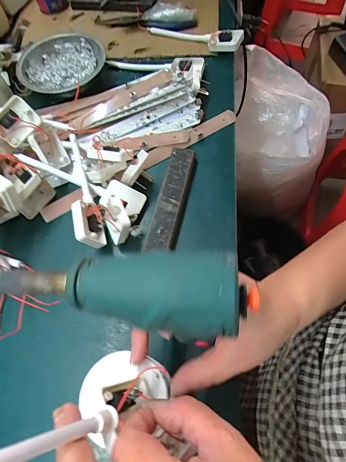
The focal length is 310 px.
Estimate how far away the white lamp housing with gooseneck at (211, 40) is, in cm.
47.1
